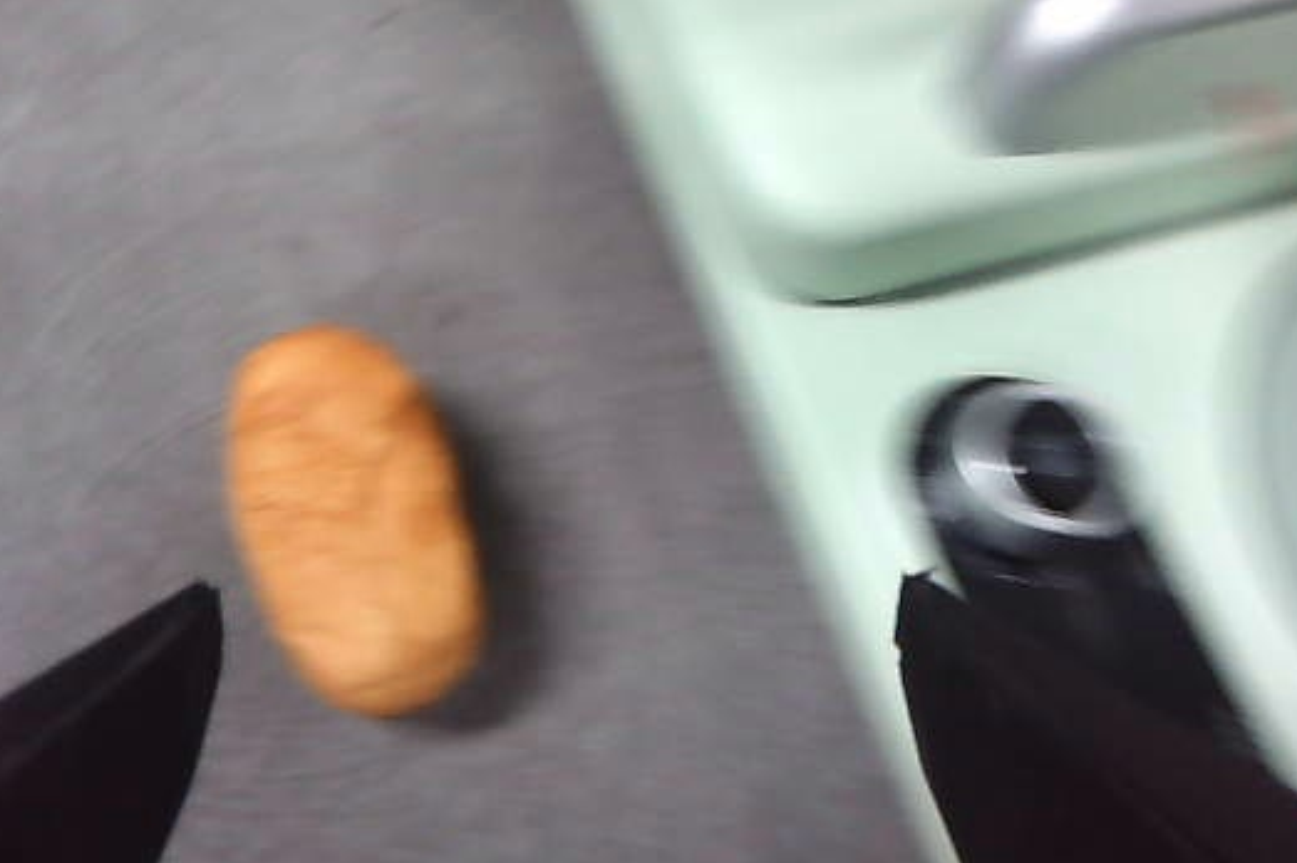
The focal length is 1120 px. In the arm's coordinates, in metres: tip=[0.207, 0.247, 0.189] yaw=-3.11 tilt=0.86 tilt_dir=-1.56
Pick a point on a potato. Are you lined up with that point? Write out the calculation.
Potato: pixel (358, 556)
Spot straight below the gripper: (535, 794)
Gap right in the picture ≈ -0.041 m
Gap up in the picture ≈ 0.043 m
Picture right, in the arm's axes = (cos(yaw), sin(yaw)) = (cos(-3.11), sin(-3.11)) = (-1.000, -0.032)
Picture up, in the arm's axes = (-sin(yaw), cos(yaw)) = (0.032, -1.000)
Move = gap right × picture right + gap up × picture up = -0.041 × (-1.000, -0.032) + 0.043 × (0.032, -1.000) = (0.042, -0.042) m
Target = tip + move = (0.207, 0.247) + (0.042, -0.042) = (0.249, 0.205) m
Length of the move = √(0.042² + (-0.042)²) = 0.059 m
Lined up (within 0.02 m)? 0.059 ≥ 0.02, so no
